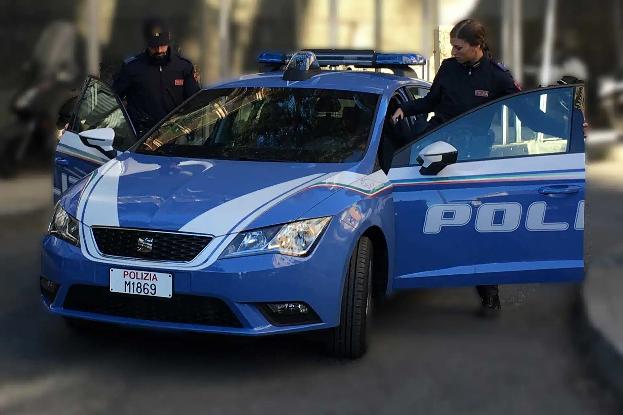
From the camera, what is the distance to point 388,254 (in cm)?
566

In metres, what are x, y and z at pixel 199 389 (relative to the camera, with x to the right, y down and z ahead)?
(-0.50, 0.82, 4.86)

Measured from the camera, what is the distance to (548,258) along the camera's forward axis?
19.4 ft

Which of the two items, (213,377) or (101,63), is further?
(101,63)

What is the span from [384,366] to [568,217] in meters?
1.38

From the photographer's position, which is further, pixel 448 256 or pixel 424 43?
pixel 424 43

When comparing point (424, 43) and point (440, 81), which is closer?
point (440, 81)

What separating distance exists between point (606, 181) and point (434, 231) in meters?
9.21

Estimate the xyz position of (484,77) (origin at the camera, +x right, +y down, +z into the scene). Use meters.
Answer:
(1.07, -0.80, 6.65)

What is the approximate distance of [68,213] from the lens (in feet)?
17.3

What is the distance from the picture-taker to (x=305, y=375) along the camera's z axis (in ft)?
16.8

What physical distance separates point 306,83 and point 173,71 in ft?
6.36

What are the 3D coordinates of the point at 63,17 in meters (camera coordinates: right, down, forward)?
(-3.15, -2.42, 13.67)

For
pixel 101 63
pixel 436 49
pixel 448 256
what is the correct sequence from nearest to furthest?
pixel 448 256 < pixel 436 49 < pixel 101 63

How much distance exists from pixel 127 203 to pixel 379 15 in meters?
13.2

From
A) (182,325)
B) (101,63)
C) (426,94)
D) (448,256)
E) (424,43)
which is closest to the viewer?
(182,325)

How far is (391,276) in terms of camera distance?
577 cm

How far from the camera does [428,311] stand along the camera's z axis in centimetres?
663

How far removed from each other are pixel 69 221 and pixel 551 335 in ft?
8.96

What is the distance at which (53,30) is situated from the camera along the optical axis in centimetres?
1355

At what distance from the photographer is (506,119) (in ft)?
19.7

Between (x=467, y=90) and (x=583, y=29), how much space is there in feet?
40.4

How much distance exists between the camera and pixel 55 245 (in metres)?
5.21
